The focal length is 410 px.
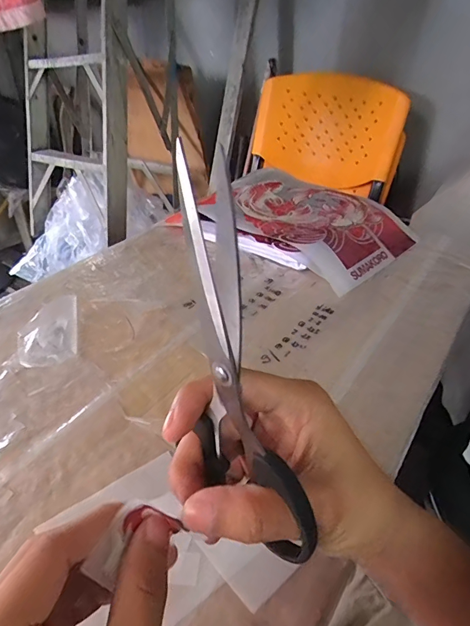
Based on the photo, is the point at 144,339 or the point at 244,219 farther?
the point at 244,219

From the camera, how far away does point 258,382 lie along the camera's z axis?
0.198 meters

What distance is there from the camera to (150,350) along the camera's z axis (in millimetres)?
507

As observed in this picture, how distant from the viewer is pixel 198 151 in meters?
1.485

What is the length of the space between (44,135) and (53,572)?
1665 mm

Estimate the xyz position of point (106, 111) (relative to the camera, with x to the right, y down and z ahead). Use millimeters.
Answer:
(-375, -588, 1194)

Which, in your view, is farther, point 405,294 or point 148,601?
point 405,294

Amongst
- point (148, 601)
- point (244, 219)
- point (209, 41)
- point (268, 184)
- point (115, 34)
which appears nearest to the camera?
point (148, 601)

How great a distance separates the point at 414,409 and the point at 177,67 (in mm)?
1319

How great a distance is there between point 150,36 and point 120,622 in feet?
6.116

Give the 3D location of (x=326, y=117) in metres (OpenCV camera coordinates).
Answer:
(0.288, -0.615, 1.291)

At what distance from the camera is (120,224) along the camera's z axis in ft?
4.217

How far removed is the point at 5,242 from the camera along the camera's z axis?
2.357 meters

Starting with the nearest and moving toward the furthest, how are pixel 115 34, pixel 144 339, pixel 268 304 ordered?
pixel 144 339 < pixel 268 304 < pixel 115 34

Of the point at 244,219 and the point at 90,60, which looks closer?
the point at 244,219

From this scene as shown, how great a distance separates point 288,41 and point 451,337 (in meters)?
1.231

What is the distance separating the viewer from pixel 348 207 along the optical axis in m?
0.747

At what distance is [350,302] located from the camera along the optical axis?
0.586m

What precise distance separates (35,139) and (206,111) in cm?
68.4

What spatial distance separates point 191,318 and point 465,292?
40.8 centimetres

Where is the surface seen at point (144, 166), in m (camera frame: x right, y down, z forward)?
(-0.339, -0.546, 1.528)

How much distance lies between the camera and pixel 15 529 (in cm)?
33.3

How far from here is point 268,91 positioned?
1.298 metres
